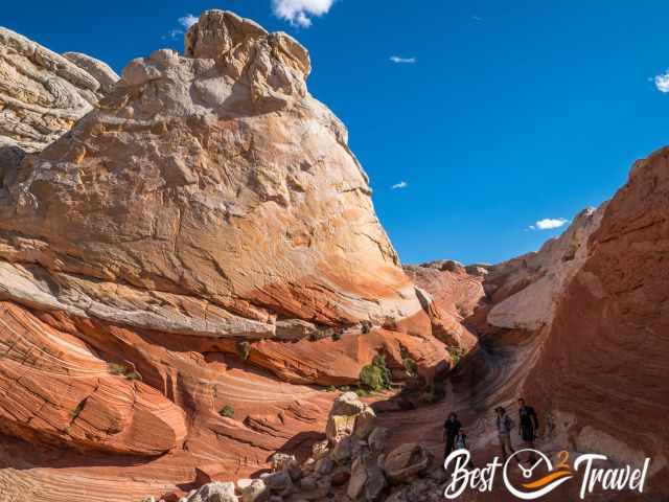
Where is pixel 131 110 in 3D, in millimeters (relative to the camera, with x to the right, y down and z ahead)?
(-7625, -5273, 17562)

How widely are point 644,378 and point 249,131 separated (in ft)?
48.7

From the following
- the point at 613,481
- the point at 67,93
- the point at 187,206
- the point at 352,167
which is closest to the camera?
the point at 613,481

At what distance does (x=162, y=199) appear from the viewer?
651 inches

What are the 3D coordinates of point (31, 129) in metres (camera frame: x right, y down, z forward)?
(-15.05, -6.05, 23.28)

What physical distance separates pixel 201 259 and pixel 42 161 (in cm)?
722

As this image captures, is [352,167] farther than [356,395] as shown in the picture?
Yes

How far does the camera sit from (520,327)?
20.6 metres

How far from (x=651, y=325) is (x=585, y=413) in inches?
90.0

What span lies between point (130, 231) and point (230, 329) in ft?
15.9

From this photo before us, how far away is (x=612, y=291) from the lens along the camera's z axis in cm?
942

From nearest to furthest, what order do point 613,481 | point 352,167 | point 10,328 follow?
point 613,481, point 10,328, point 352,167

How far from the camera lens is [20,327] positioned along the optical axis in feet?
45.7

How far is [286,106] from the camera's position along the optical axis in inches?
753

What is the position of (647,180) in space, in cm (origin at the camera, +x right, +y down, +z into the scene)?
(605, -136, 905)

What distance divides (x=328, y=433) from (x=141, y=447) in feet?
17.6

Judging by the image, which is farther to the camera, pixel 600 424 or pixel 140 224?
pixel 140 224

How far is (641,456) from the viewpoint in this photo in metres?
7.85

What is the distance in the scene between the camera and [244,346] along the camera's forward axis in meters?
16.0

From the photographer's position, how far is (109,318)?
14969 millimetres

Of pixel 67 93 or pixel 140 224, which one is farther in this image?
pixel 67 93

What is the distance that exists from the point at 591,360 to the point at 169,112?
15.9 meters

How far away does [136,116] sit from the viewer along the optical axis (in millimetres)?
17531
